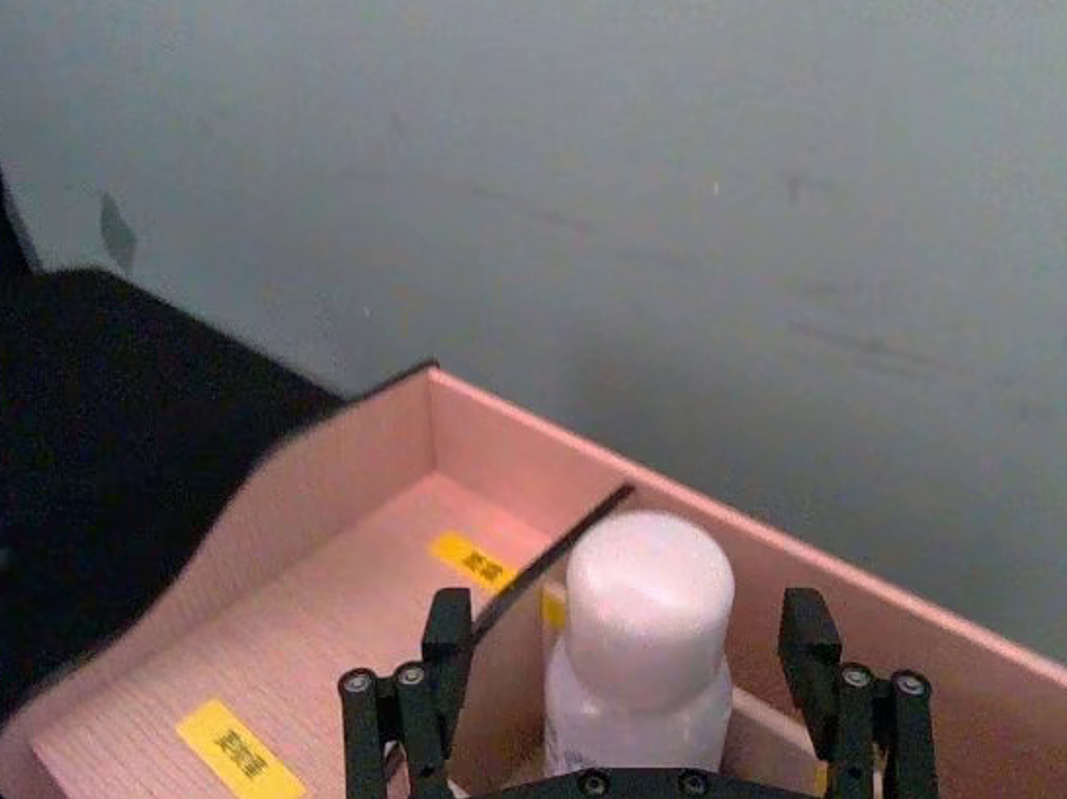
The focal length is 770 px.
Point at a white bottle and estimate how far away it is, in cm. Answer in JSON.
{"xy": [638, 682], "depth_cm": 15.6}
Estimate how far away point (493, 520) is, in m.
0.33
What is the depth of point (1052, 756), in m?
0.21
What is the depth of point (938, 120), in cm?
25.3
